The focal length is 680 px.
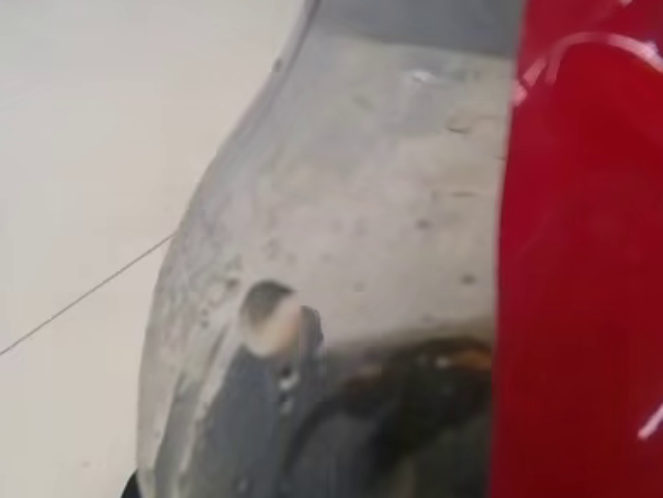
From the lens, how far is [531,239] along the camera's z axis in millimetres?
87

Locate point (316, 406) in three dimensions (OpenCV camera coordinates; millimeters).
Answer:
(-2, 20, 88)

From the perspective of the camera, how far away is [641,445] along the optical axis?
0.220ft

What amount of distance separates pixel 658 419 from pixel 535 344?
0.015 meters

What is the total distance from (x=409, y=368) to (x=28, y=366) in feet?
0.715

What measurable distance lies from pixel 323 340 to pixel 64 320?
0.206 meters

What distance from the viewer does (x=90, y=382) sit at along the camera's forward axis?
26.5cm

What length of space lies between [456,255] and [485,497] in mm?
53

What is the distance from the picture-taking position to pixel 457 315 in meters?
0.107

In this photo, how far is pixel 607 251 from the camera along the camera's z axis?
0.265ft

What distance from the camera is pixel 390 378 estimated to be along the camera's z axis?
94 mm

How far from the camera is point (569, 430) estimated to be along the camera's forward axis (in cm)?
6.9

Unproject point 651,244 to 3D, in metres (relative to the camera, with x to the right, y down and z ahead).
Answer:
(0.039, -0.001, 0.080)

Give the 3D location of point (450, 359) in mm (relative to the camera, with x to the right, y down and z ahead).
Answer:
(17, 16, 95)

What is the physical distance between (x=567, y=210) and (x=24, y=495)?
211mm

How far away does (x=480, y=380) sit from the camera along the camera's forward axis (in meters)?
0.086

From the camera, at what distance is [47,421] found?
250mm

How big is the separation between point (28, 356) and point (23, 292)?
0.038m
